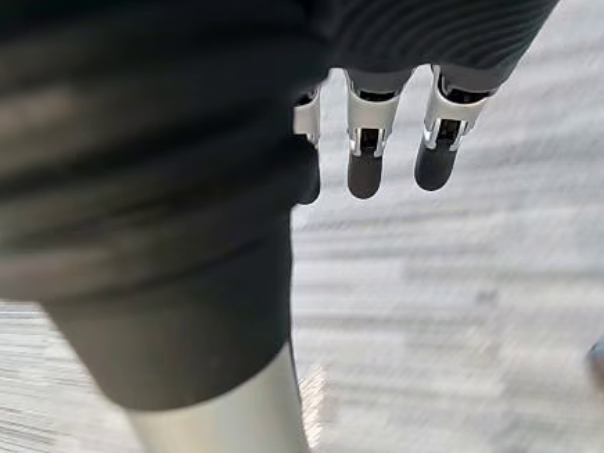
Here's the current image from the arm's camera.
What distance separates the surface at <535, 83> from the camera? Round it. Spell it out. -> Fifty-six centimetres
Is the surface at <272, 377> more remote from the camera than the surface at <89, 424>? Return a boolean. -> False
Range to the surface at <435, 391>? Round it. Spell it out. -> Fifty-six centimetres
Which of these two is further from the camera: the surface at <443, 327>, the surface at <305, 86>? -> The surface at <443, 327>
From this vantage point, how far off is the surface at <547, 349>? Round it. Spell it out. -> Fifty-one centimetres
